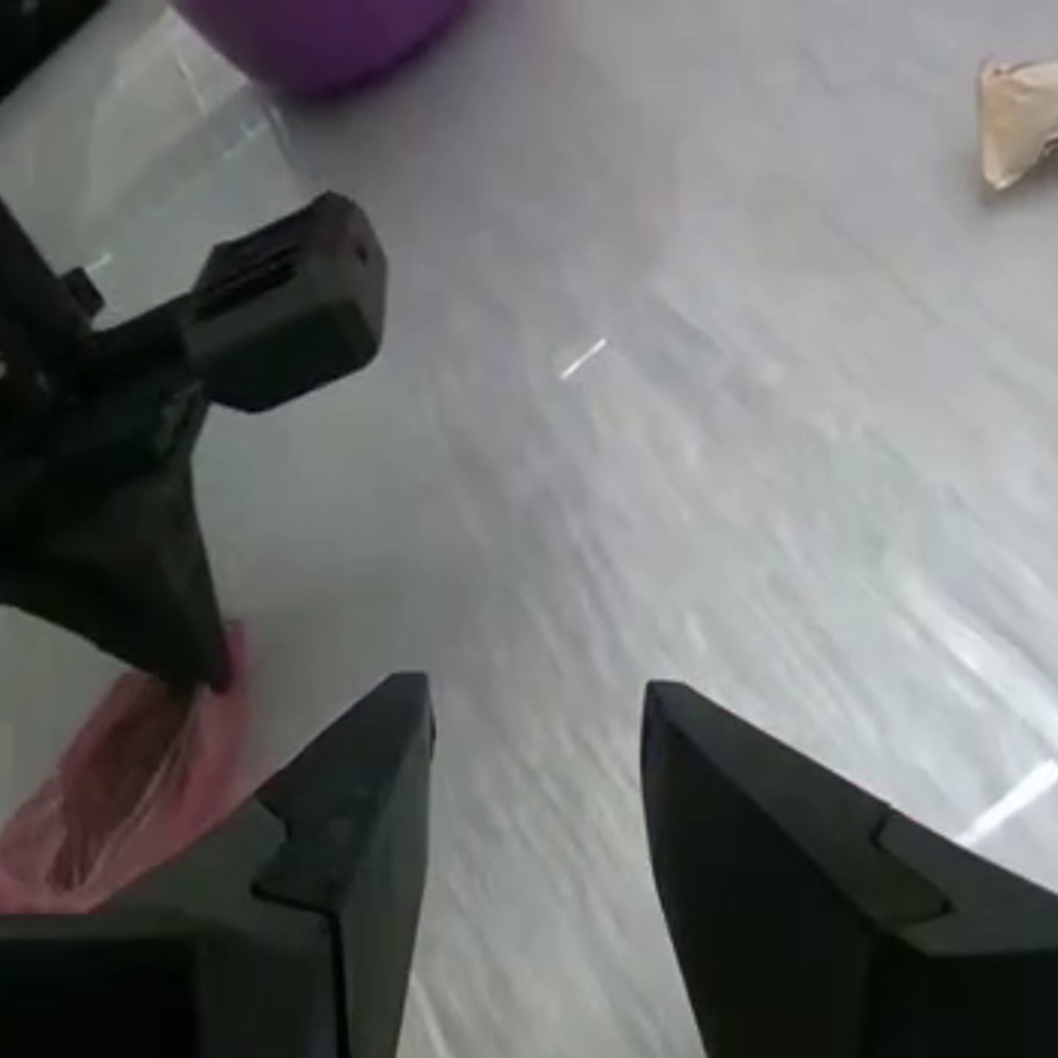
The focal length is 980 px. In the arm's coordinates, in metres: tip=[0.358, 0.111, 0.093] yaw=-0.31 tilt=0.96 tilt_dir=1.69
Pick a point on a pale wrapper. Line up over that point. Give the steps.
Pale wrapper: at (1053, 100)
Where the gripper would land: (775, 849)
Gap right in the picture ≈ 0.084 m
Gap up in the picture ≈ 0.151 m
Picture right, in the arm's axes = (cos(yaw), sin(yaw)) = (cos(-0.31), sin(-0.31)) = (0.952, -0.305)
Picture up, in the arm's axes = (-sin(yaw), cos(yaw)) = (0.305, 0.952)
Move = gap right * picture right + gap up * picture up = 0.084 * (0.952, -0.305) + 0.151 * (0.305, 0.952) = (0.126, 0.118) m
New position = tip + move = (0.358, 0.111) + (0.126, 0.118) = (0.484, 0.229) m
Distance to move = sqrt(0.126^2 + 0.118^2) = 0.173 m
Lined up before the move (within 0.02 m)? 0.173 >= 0.02, so no
